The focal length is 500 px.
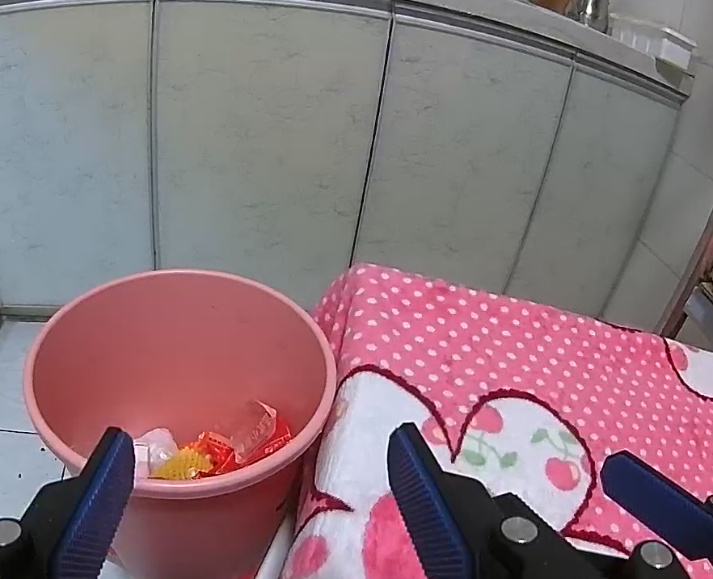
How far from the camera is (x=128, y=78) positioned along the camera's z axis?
2.351 feet

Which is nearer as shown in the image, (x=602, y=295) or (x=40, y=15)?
(x=40, y=15)

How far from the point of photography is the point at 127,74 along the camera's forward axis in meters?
0.713

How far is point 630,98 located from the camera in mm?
934

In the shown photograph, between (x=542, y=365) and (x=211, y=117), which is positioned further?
(x=211, y=117)

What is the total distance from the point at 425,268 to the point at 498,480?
2.610ft

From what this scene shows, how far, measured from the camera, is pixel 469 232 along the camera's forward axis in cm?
104.9

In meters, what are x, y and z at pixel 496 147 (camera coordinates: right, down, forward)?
(0.287, -0.281, 0.945)

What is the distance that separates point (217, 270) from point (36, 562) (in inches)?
37.03

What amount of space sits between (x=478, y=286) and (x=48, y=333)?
973 mm

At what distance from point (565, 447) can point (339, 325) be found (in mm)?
218

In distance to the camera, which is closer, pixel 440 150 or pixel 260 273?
pixel 440 150

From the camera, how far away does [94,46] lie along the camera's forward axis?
66.8 centimetres

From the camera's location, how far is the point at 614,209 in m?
1.101

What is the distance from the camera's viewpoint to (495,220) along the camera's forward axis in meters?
1.045

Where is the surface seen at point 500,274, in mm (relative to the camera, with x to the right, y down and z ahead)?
(340, -37, 1138)

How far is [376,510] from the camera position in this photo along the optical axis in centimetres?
26.6
